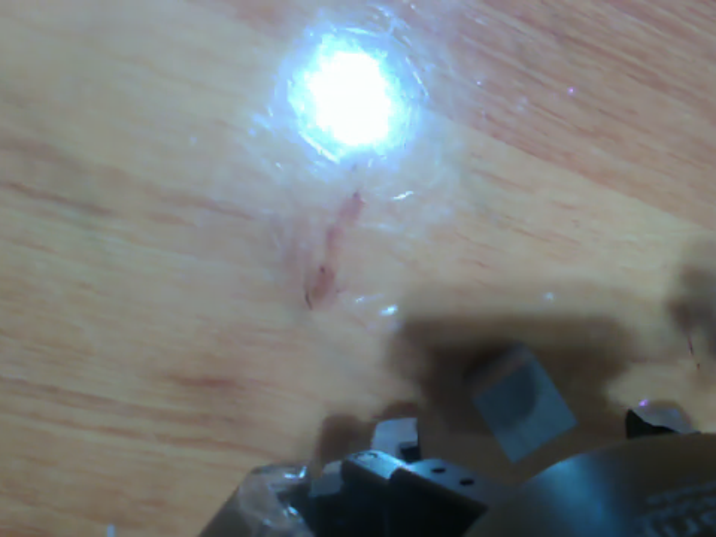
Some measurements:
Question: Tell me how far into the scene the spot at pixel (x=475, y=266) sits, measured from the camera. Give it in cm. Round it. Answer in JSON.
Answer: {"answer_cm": 27}

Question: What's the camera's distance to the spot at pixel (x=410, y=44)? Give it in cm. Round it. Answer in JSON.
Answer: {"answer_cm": 27}

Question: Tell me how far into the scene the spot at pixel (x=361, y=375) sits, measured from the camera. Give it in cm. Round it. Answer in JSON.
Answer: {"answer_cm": 28}

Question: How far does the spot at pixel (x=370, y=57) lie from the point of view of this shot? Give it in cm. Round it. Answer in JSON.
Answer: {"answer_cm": 27}

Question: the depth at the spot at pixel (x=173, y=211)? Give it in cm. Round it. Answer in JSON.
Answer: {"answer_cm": 28}

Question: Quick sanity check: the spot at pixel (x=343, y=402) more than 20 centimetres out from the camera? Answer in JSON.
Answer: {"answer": true}

